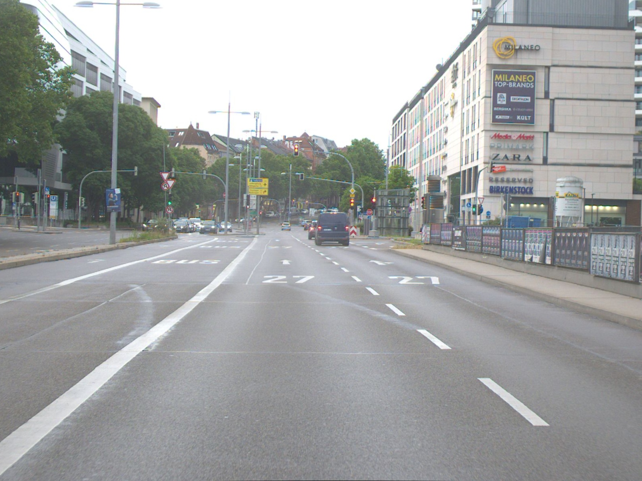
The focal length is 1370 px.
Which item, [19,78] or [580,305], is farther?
[19,78]

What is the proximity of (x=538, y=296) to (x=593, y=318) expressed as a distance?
5.94m

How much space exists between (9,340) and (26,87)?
6397 cm

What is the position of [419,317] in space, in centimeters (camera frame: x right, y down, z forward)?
(161, 124, 2243)

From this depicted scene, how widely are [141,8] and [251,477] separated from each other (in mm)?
64935

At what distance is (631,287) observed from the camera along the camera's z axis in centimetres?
2678

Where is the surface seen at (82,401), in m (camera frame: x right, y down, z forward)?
(-2.02, 1.35, 11.62)

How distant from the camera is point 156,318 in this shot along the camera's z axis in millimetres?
21743

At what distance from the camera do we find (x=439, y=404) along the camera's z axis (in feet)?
37.6

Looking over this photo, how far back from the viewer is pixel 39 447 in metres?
9.20

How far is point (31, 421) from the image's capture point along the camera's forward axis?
10372 millimetres

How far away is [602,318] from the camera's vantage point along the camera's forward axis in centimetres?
2246

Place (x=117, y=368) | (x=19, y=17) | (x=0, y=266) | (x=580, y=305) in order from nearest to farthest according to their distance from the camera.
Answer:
(x=117, y=368), (x=580, y=305), (x=0, y=266), (x=19, y=17)

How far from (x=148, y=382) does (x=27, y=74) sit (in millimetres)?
67598

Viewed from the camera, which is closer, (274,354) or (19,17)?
(274,354)

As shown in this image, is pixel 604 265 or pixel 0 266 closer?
pixel 604 265

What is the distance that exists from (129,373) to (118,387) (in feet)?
3.38

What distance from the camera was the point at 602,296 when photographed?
2693 cm

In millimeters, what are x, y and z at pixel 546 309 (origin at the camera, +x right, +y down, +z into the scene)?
(4133, 1259, 25138)

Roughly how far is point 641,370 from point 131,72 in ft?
192

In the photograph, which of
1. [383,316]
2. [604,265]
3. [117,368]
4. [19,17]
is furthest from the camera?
[19,17]

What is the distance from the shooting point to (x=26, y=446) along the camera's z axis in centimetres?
928

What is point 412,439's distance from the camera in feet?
31.9
